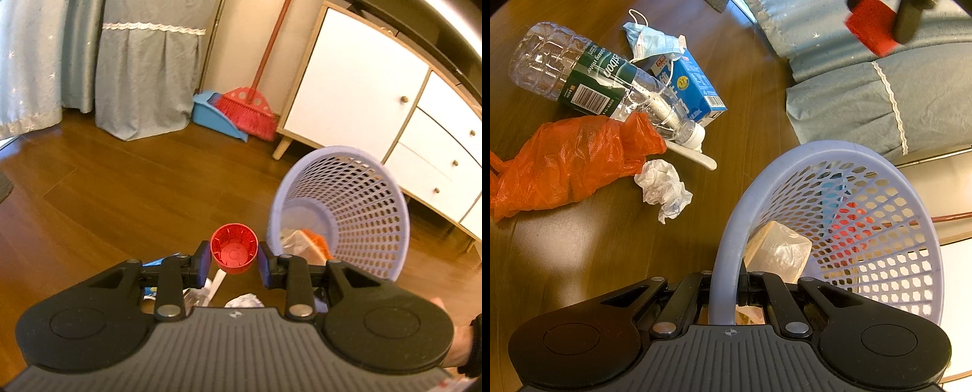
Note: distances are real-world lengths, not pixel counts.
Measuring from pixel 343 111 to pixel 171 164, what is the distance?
21.45 inches

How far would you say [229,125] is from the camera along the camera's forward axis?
0.825 meters

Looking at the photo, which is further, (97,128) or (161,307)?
(97,128)

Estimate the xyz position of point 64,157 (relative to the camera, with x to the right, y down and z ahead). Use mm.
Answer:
(-507, -103, 521)

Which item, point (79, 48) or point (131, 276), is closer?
point (131, 276)

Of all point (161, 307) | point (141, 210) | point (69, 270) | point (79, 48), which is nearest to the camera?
point (161, 307)

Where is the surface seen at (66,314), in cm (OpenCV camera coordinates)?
(-5.1, 3.7, 4.6)

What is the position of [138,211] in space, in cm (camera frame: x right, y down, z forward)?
(-21.7, 4.4, 46.6)

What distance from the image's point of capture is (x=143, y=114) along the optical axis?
26.33 inches

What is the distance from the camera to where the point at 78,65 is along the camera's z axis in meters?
0.569

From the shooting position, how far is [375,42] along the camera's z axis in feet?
1.479

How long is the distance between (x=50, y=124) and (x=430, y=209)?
182.6cm

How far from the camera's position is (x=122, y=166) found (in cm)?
56.4

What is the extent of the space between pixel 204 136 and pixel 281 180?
0.317m

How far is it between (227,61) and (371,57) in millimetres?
608

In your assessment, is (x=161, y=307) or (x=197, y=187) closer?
(x=161, y=307)

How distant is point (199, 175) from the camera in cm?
62.3

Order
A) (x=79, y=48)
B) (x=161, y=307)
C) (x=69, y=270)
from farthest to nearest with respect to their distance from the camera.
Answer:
1. (x=79, y=48)
2. (x=69, y=270)
3. (x=161, y=307)

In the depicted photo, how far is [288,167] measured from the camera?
789 millimetres

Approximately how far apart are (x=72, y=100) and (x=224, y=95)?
645 millimetres

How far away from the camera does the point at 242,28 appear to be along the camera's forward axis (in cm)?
76.9

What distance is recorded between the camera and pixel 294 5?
0.652 metres

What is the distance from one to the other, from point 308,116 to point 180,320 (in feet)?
2.316
